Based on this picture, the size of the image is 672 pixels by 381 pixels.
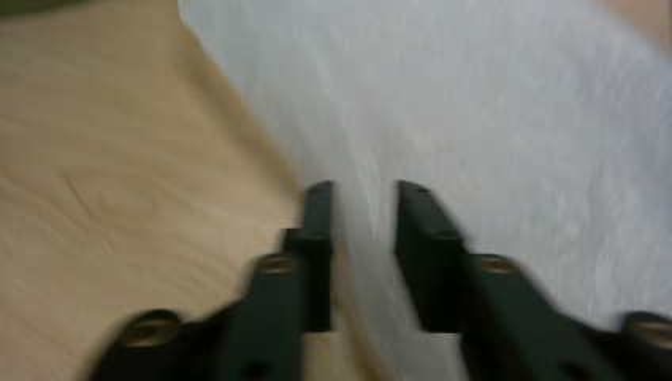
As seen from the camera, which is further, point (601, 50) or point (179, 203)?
point (601, 50)

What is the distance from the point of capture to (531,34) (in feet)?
0.62

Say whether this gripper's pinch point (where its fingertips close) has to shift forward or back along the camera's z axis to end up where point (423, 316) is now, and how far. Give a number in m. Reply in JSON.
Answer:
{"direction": "back", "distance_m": 0.034}

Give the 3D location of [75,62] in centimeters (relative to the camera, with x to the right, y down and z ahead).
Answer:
(-13.3, -6.5, 17.5)

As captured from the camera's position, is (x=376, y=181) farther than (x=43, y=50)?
No

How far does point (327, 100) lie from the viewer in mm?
161

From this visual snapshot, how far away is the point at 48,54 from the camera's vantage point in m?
0.18

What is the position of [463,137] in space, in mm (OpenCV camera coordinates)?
(56, -23, 151)

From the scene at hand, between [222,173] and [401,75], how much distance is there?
0.10m

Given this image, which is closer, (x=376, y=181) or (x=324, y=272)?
(x=324, y=272)

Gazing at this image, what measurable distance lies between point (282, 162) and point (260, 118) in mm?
31

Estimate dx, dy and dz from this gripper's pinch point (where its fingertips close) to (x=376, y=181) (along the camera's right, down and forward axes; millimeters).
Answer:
(7, -10, 18)

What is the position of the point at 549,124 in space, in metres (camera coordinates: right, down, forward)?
(0.099, -0.030, 0.158)

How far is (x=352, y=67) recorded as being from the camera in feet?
0.56

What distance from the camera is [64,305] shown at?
11.0 centimetres

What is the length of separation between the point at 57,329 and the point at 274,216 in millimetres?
75

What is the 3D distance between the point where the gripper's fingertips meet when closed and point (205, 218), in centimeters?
5.9

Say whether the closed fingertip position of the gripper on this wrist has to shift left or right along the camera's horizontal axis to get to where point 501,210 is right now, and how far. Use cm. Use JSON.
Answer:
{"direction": "right", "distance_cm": 5.1}

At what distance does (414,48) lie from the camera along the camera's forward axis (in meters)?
0.18

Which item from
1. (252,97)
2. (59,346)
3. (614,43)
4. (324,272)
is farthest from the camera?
(614,43)

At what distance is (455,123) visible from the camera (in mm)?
157

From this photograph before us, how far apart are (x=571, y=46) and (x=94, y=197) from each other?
0.24 metres

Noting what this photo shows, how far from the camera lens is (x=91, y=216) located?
0.419ft

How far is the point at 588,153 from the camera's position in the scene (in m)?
0.14

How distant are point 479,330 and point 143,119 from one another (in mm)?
156

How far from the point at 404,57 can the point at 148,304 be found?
6.17 inches

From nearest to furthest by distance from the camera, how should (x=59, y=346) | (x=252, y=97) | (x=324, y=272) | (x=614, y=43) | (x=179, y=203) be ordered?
(x=324, y=272) < (x=59, y=346) < (x=179, y=203) < (x=252, y=97) < (x=614, y=43)
